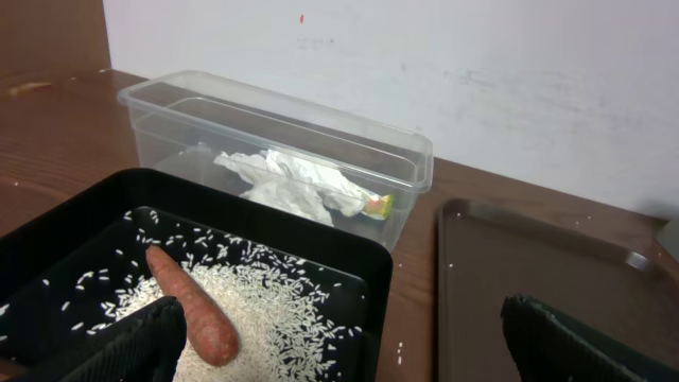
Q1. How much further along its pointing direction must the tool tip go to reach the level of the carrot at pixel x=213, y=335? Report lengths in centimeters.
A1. Roughly 8.7 cm.

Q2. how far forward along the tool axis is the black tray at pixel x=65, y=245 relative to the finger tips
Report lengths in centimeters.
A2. Close to 15.8 cm.

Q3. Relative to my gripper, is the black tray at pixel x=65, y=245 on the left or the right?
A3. Easy: left.

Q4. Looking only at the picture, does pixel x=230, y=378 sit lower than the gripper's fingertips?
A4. Yes.

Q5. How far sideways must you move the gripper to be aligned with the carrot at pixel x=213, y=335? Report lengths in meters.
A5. Approximately 0.083 m to the left.

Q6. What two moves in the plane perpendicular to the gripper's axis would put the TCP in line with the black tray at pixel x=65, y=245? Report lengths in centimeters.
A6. Move 22.5 cm to the left and 8.9 cm down.

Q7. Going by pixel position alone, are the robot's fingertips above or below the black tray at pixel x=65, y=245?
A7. In the shot, the robot's fingertips are below the black tray at pixel x=65, y=245.

